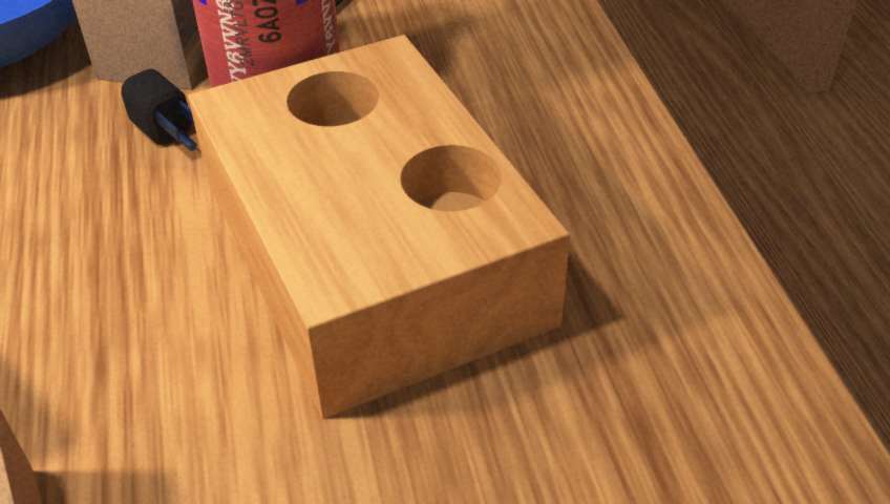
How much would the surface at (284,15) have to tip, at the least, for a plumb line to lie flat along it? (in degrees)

0

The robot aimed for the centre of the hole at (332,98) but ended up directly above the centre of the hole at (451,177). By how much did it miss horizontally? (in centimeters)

7.4

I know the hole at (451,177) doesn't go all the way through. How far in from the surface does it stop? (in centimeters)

2.6

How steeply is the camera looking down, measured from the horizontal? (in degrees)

45

